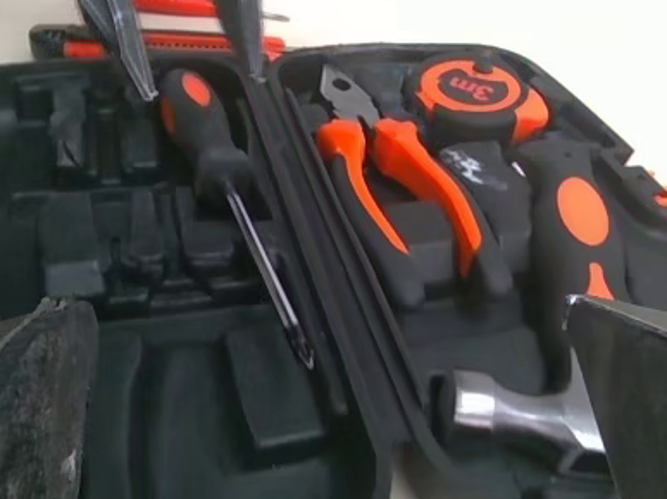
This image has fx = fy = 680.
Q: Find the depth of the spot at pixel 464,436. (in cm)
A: 19.2 cm.
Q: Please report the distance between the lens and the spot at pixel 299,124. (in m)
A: 0.277 m.
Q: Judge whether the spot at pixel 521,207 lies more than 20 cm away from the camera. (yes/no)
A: Yes.
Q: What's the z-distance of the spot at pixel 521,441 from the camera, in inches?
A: 7.7 in.
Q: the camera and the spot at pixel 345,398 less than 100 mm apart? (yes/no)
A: No.
